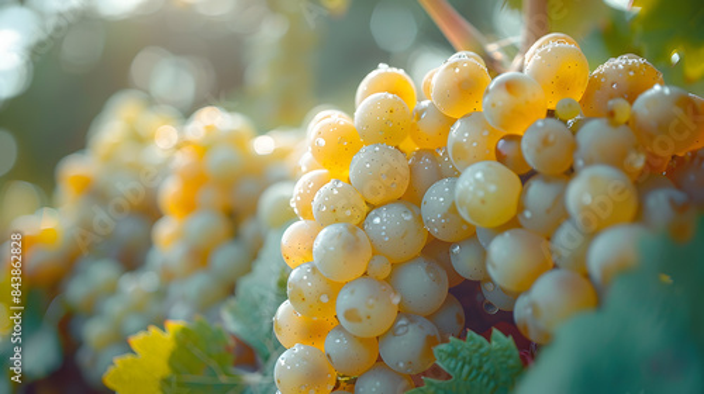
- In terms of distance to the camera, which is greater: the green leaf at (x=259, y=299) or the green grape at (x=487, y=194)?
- the green leaf
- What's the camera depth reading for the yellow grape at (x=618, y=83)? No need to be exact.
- 21 cm
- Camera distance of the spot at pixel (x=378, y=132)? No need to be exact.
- 22 cm
